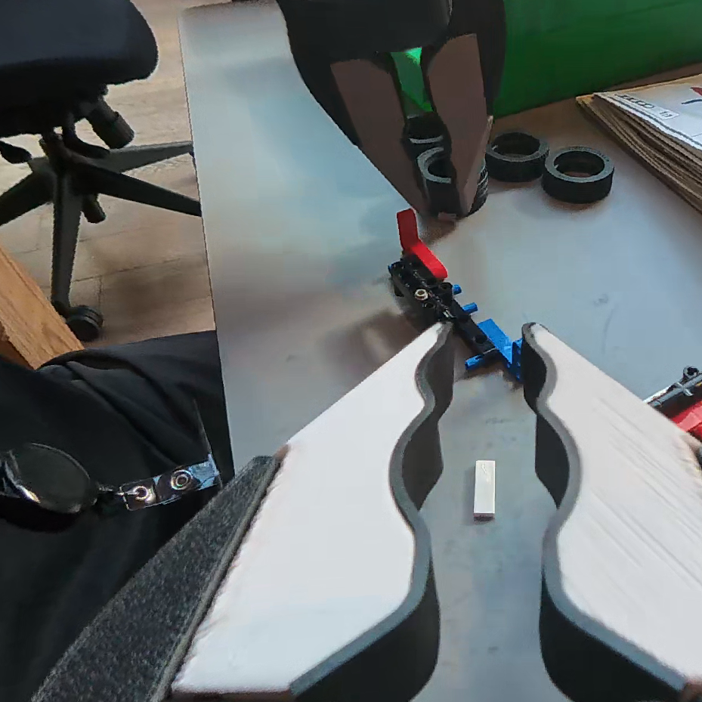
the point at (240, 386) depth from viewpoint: 29.1 cm.
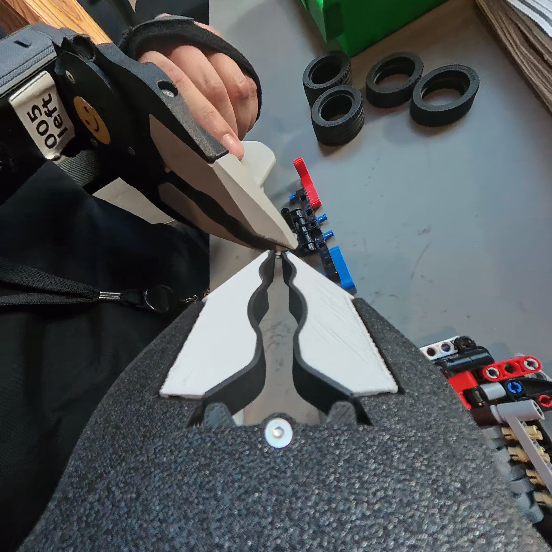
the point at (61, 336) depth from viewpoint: 18.8 cm.
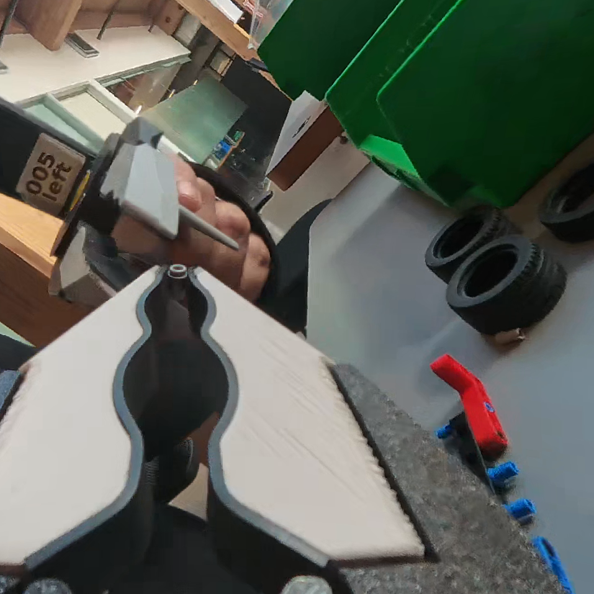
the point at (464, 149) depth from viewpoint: 30.1 cm.
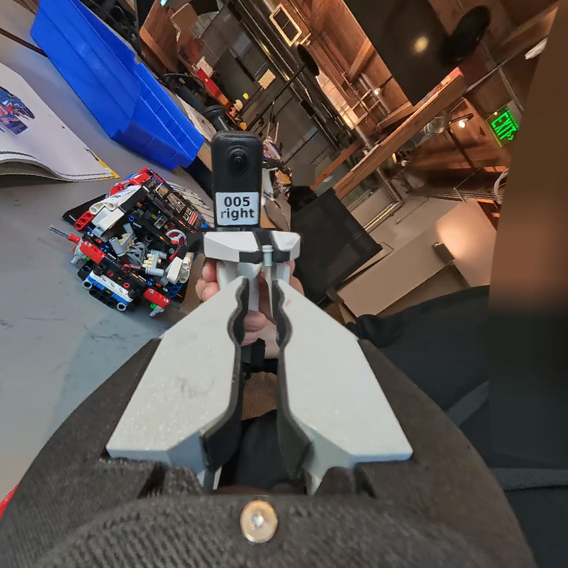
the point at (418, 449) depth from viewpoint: 6.4 cm.
